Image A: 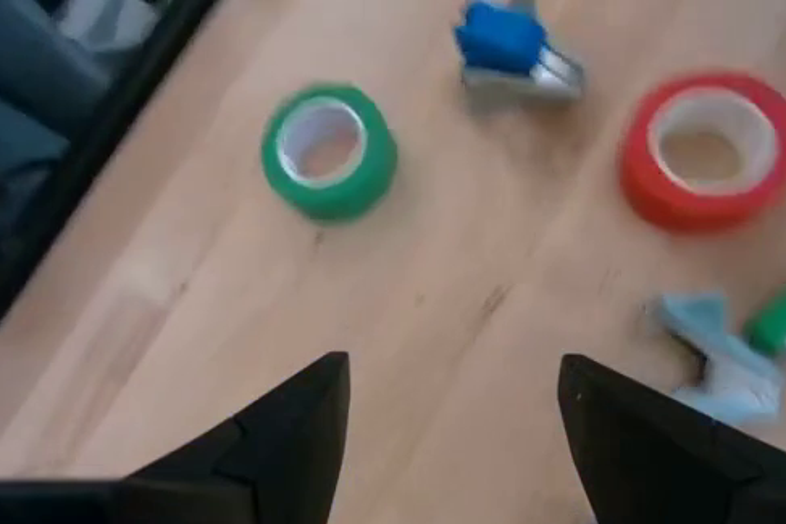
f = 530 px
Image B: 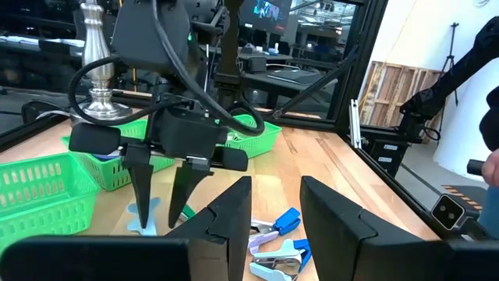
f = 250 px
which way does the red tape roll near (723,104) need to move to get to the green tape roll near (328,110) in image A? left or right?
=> left
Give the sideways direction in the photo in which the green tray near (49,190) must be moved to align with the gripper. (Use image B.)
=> right
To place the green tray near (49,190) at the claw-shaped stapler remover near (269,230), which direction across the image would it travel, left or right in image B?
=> right
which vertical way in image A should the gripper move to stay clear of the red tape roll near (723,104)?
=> down
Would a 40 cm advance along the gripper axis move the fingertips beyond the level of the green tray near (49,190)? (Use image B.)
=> yes
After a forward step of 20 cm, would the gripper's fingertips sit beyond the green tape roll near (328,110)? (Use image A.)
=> yes
